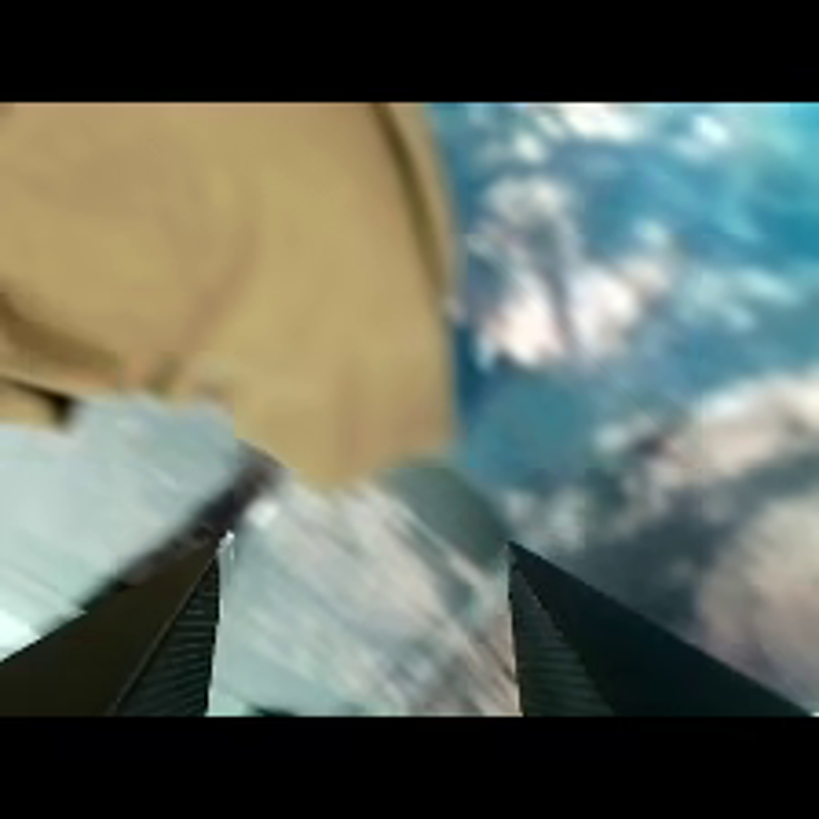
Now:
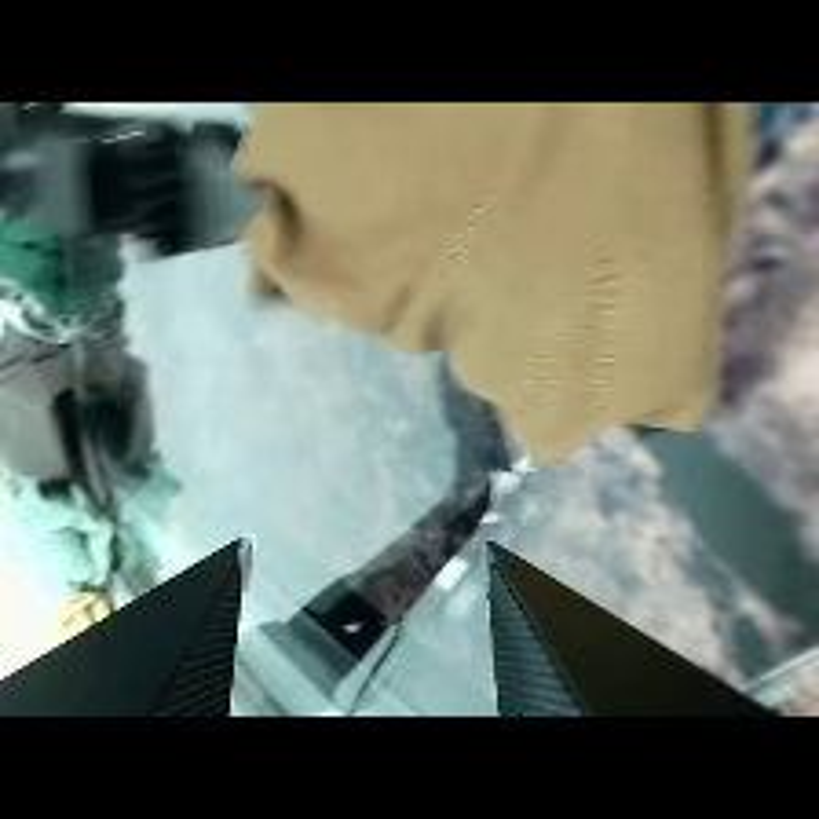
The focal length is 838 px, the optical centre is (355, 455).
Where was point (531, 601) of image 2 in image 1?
on the gripper
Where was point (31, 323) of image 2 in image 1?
out of view
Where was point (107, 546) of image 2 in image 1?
out of view
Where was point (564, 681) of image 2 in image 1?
on the gripper
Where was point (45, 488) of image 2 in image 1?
out of view
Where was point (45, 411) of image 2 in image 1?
out of view
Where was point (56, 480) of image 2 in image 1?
out of view
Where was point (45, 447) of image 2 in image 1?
out of view
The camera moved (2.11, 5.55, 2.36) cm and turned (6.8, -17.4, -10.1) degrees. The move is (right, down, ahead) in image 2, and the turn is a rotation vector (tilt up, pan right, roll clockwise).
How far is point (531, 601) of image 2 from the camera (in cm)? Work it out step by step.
Match in image 1: it moves with the camera, so can't triangulate
Estimated depth ≈ 13.7 cm
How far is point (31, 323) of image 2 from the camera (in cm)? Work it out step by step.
Match in image 1: out of view, so can't triangulate
Estimated depth ≈ 82.1 cm
